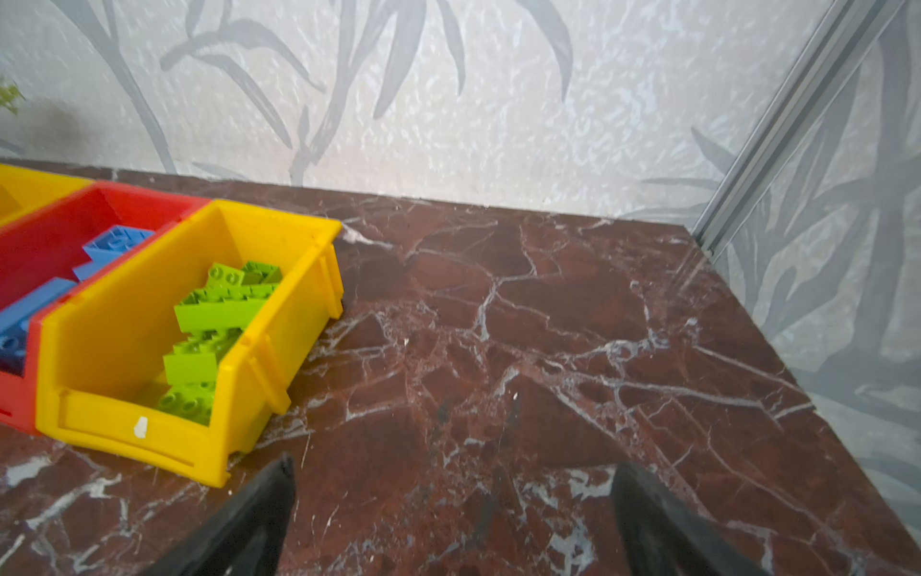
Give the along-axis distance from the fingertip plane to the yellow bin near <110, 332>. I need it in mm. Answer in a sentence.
In the gripper's forward direction, the gap from the tips to the yellow bin near <110, 332> measures 117 millimeters.

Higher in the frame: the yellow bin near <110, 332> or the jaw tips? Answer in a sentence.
The yellow bin near <110, 332> is higher in the frame.

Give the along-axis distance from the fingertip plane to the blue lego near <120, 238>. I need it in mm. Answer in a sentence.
In the gripper's forward direction, the gap from the tips to the blue lego near <120, 238> measures 209 millimeters.

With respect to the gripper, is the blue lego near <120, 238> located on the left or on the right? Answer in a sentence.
For alignment with the blue lego near <120, 238>, the direction of travel is left.

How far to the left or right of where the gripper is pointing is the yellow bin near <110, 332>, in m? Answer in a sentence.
Lining my fingers up with the yellow bin near <110, 332> takes a sideways move of 0.216 meters left.

